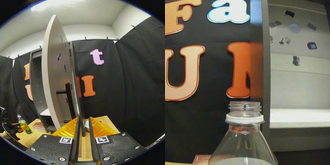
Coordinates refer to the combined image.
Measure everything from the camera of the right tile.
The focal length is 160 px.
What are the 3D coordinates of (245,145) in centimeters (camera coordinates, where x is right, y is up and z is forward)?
(-0.1, -5.2, 10.7)

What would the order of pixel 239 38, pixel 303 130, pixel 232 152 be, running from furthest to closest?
pixel 239 38
pixel 303 130
pixel 232 152

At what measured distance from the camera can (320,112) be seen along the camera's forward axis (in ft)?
1.621

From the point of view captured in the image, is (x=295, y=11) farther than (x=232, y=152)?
Yes

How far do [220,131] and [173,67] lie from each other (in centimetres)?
43.9

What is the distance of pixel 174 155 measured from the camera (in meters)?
0.706

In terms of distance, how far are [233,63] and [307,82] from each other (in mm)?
355

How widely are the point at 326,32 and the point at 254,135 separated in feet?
2.424

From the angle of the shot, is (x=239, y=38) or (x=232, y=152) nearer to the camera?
(x=232, y=152)

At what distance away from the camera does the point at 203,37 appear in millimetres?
779

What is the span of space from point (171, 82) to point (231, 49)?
1.140 feet

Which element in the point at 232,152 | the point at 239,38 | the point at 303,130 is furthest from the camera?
the point at 239,38

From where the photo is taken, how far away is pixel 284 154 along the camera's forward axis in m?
0.522

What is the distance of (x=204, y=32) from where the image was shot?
78.3 cm

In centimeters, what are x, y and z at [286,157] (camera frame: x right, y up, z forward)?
(14.4, -29.2, 49.3)

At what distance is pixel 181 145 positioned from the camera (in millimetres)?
714

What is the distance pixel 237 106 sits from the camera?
0.119 metres

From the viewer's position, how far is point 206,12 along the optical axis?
2.623 feet

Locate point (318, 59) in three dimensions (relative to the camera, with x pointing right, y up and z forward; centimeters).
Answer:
(30.5, 12.7, 64.4)

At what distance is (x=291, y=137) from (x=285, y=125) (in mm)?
295

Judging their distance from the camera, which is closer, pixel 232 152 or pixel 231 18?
pixel 232 152

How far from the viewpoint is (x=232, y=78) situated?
75.7cm

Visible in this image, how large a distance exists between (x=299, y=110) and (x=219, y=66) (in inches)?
17.12
